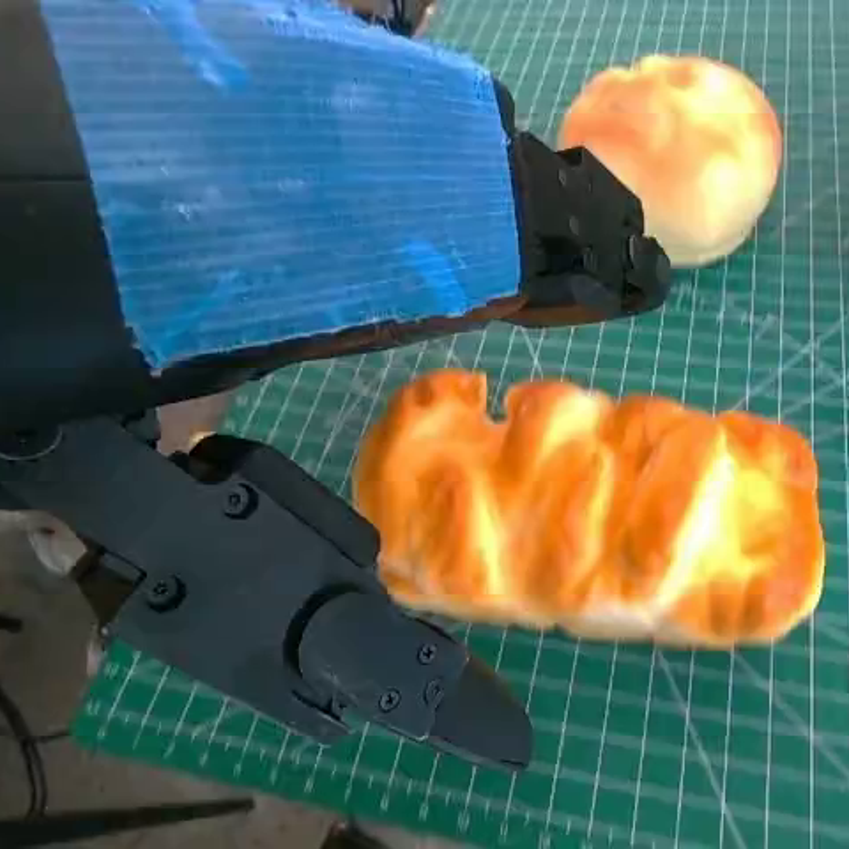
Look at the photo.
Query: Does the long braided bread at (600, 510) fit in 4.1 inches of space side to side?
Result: yes
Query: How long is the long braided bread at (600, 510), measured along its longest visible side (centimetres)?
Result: 10.7
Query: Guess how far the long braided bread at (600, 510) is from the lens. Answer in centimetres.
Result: 15.3
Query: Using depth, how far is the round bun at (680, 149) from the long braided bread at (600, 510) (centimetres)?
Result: 12.6
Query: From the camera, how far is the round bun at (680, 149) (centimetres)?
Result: 21.6
